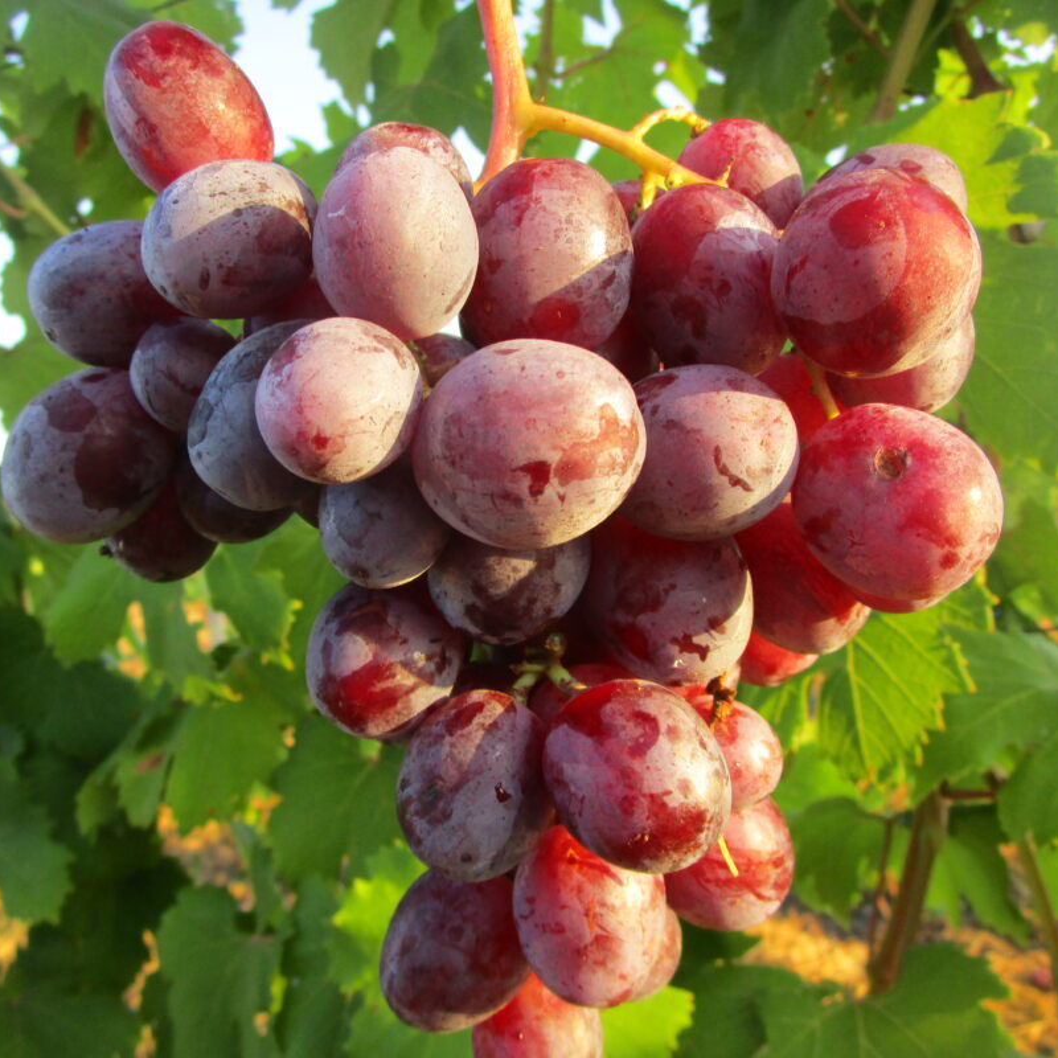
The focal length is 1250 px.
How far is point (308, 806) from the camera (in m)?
0.359
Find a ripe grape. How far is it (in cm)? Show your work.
Position in the image: (528, 443)
Edges: (418, 474), (639, 413)
Size in pixels = sqrt((639 - 418)^2 + (474 - 413)^2) = 229 px
Actual size: about 2.8 cm
Distance from the camera = focal length * actual size / size in pixels = 1250 * 2.8 / 229 = 15.3 cm
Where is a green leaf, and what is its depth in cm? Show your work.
Position in the image: (1040, 357)
Edges: (1033, 247), (1048, 467)
Size in pixels = sqrt((1048 - 1033)^2 + (467 - 247)^2) = 221 px
Actual size: about 4.9 cm
Distance from the camera = focal length * actual size / size in pixels = 1250 * 4.9 / 221 = 27.7 cm
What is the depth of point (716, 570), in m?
0.173
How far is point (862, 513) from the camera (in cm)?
16.0
